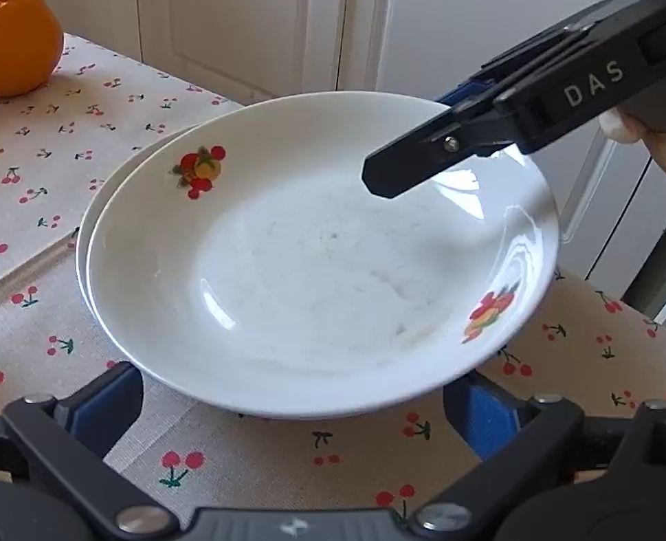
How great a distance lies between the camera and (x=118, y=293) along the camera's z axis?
15.9 cm

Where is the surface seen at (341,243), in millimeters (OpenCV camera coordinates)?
(3, -10, 197)

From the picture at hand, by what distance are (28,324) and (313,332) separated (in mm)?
126

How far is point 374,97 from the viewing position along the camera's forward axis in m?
0.235

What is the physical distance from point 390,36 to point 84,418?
0.861 metres

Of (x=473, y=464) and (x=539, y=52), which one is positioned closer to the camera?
(x=539, y=52)

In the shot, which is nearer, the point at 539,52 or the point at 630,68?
the point at 630,68

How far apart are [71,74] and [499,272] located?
367mm

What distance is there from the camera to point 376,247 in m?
0.193

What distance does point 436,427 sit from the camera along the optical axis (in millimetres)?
184

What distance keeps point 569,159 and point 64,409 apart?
834 millimetres

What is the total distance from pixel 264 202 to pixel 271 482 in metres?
0.116

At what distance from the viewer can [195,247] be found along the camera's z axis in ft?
0.640

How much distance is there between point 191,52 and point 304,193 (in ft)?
3.593

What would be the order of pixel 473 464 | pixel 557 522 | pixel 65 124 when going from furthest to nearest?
pixel 65 124, pixel 473 464, pixel 557 522

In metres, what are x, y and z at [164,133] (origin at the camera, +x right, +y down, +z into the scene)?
(-0.107, -0.088, 0.307)

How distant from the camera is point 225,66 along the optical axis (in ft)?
3.618

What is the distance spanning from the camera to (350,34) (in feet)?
2.836

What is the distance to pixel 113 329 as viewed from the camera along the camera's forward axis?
0.467 ft

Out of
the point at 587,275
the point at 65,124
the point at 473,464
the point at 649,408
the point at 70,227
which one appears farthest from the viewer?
the point at 587,275

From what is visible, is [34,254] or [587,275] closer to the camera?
[34,254]

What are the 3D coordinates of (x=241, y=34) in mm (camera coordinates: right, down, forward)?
(-191, -508, 1007)

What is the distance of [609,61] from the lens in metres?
0.124
